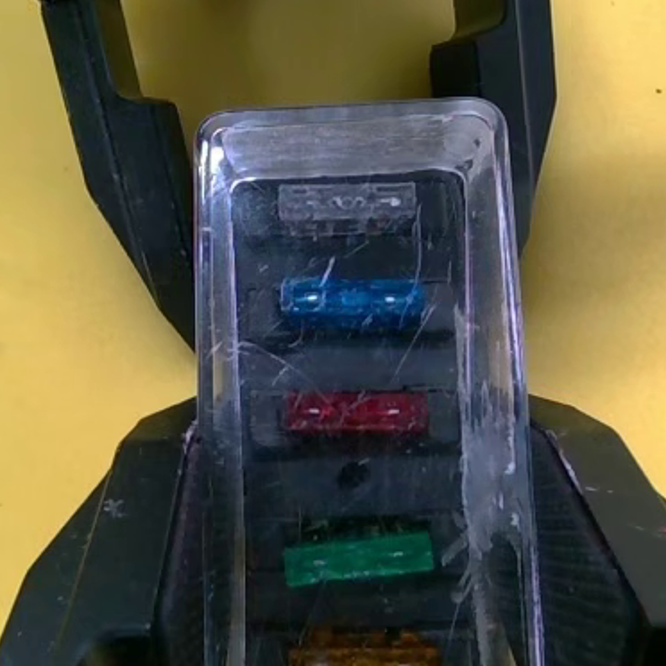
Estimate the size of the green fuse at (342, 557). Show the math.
Physical span ≈ 1.7 cm
Opposite edges: (285, 564), (431, 548)
Apparent span = √((431 − 285)² + (564 − 548)²) = 147 px
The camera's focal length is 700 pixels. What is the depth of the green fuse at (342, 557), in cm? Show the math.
Depth = focal length × physical span / apparent span = 700 × 1.7 / 147 = 8.1 cm
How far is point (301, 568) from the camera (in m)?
0.08
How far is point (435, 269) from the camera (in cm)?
8.8
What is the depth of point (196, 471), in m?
0.08
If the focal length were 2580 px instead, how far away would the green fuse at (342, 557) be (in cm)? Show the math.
Depth = focal length × physical span / apparent span = 2580 × 1.7 / 147 = 29.8 cm
